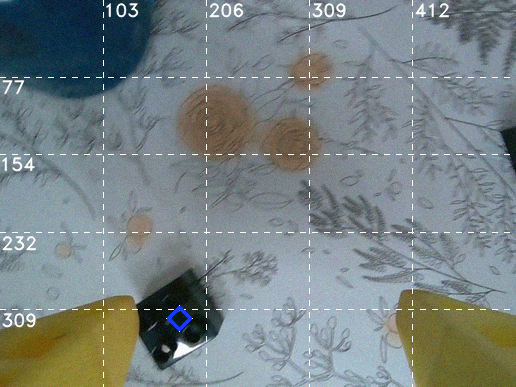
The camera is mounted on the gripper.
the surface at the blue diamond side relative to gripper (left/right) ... left
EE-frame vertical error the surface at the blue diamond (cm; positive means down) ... 3.9
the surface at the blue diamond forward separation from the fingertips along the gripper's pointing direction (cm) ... 3.1
